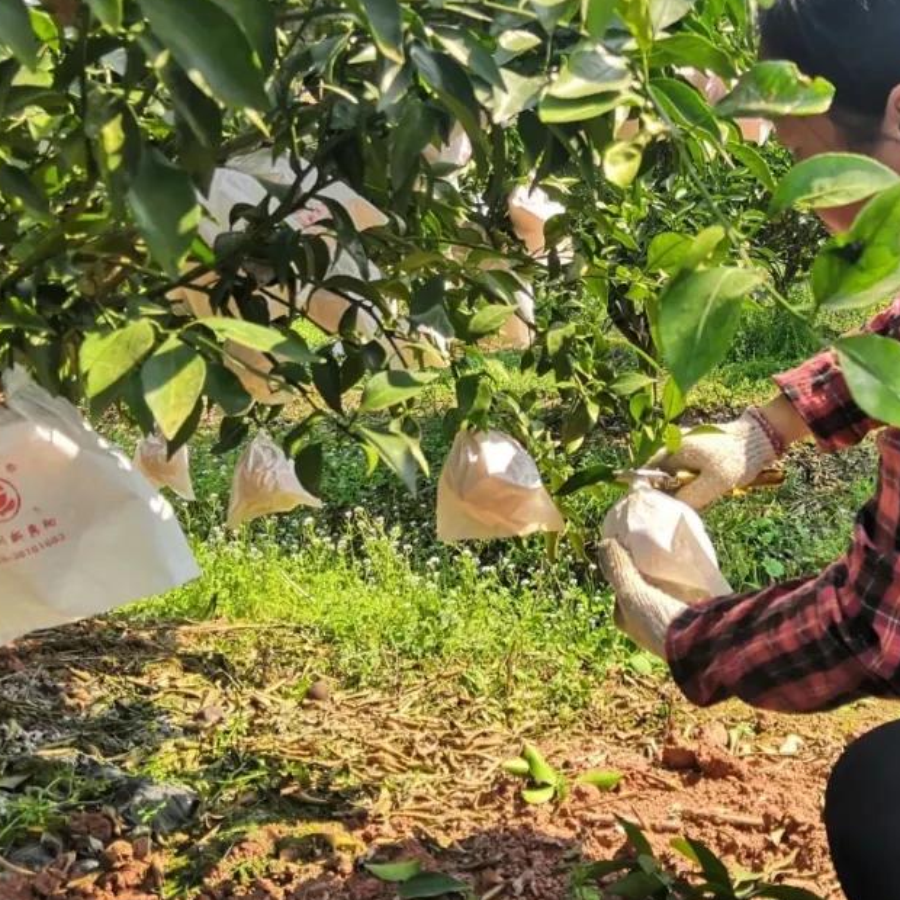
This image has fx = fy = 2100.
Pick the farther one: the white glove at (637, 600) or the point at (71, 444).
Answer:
white glove at (637, 600)
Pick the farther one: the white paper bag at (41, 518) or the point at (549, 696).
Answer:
point at (549, 696)
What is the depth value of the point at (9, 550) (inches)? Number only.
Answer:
55.7
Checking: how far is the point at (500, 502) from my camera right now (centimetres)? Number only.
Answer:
180.4
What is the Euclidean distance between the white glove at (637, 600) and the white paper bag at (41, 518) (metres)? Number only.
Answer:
0.547
